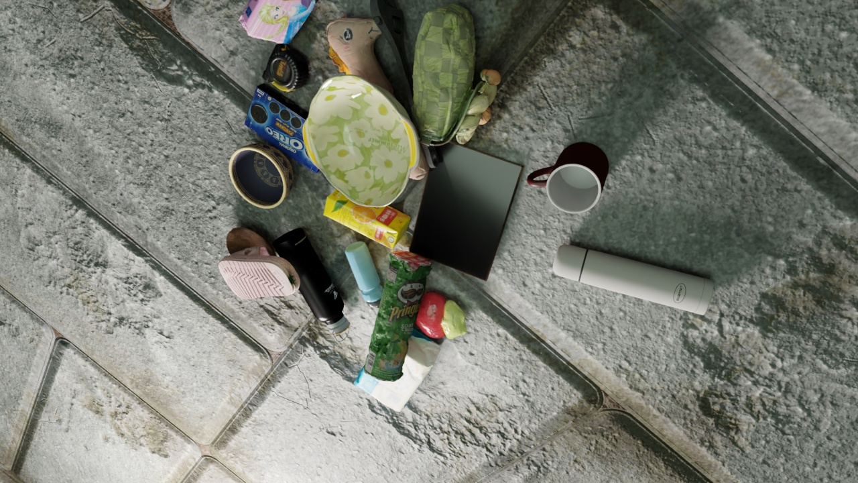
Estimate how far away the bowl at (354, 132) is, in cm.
87.6
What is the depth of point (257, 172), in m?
1.030
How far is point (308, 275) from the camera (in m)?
1.125
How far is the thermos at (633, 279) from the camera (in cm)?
91.4
